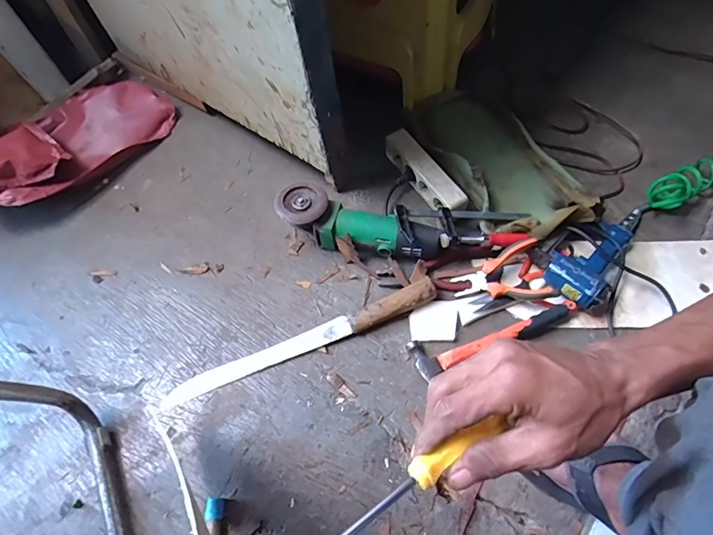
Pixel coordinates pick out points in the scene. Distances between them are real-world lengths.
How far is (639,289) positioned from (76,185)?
3.316 feet

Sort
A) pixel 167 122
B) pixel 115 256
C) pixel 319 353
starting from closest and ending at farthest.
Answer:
1. pixel 319 353
2. pixel 115 256
3. pixel 167 122

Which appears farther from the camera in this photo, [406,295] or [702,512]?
[406,295]

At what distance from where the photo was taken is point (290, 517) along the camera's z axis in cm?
56.4

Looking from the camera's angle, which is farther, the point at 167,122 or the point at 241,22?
the point at 167,122

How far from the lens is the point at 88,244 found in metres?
0.783

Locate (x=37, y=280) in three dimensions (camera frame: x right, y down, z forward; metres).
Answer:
(-0.532, 0.021, 0.755)

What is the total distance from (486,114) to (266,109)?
412 mm

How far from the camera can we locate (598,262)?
0.669 meters

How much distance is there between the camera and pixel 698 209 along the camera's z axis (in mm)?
770

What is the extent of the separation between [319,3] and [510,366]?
1.591 feet

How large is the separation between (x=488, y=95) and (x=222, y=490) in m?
0.799

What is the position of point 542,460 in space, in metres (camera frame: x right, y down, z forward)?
(0.114, 0.117, 0.258)

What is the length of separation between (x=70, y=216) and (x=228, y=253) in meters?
0.309

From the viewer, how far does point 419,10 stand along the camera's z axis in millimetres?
676

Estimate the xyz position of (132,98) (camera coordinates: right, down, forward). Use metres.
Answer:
(-0.443, -0.335, 0.885)

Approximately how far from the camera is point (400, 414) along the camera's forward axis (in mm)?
621

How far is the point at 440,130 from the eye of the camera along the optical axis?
81.7 cm

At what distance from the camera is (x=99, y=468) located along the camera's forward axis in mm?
589

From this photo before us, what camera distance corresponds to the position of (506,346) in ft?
0.931

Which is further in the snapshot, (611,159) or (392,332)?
(611,159)

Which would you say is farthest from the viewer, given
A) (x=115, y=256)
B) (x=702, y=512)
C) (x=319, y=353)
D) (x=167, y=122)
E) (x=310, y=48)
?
(x=167, y=122)

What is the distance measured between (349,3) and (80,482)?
2.689ft
